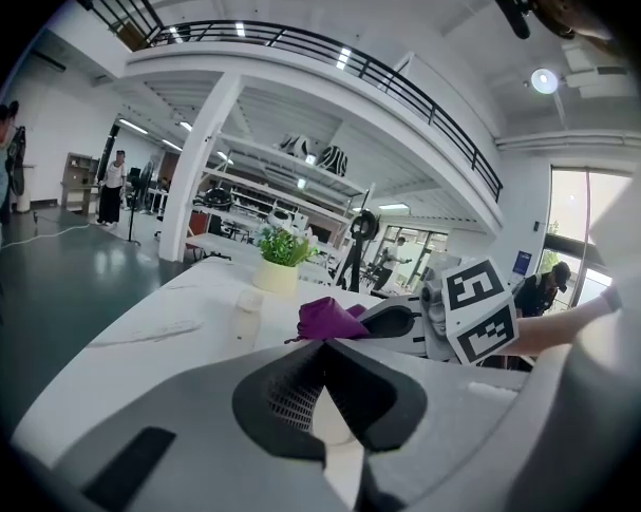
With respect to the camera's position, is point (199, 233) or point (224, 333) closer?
point (224, 333)

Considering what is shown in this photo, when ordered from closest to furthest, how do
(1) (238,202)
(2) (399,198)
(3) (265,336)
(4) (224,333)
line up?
(4) (224,333), (3) (265,336), (2) (399,198), (1) (238,202)

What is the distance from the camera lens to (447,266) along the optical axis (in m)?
3.072

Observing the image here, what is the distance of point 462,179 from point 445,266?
202.5 centimetres

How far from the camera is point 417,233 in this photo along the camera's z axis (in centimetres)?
402.2

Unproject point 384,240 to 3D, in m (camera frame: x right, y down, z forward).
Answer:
(1.982, -0.493, 4.686)

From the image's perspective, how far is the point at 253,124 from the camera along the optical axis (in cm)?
261.5

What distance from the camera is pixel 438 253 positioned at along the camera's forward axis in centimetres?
336.2

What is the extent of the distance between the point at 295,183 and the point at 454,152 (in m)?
4.090

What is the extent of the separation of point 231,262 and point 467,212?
4.192 metres

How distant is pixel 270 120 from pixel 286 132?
1.290 feet

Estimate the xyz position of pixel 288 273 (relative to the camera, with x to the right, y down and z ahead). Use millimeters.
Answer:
(-86, 49, 427)

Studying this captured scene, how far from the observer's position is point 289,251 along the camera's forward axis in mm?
423

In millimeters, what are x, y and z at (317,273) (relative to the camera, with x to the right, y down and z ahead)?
(-44, 244, 2141)

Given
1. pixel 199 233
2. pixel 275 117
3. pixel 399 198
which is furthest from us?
pixel 399 198

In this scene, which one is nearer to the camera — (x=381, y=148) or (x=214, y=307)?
(x=214, y=307)

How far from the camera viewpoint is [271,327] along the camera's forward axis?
0.918 ft

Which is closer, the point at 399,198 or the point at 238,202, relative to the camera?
the point at 399,198

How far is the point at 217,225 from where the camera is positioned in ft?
8.323

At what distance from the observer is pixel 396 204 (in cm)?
383.8

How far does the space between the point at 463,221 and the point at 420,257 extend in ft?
4.631

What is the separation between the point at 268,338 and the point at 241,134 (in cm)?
430.4

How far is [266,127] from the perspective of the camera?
2.654m
